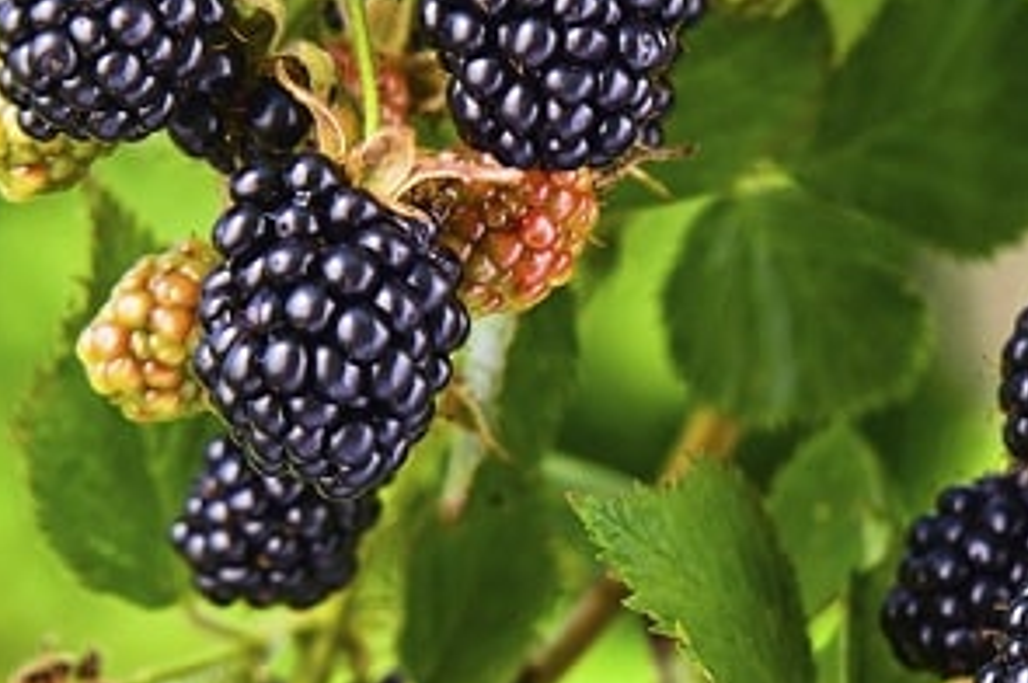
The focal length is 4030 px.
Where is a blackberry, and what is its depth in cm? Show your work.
Location: (325, 325)
Opposite edges: (301, 155), (350, 496)
Size in the image = √((350 − 301)² + (496 − 155)²) = 345 px
Actual size ≈ 2.7 cm
Distance from the camera = focal length × actual size ÷ size in the image = 4030 × 2.7 ÷ 345 = 31.5 cm
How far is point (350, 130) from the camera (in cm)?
31.9
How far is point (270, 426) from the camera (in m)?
0.31
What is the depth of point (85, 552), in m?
0.41
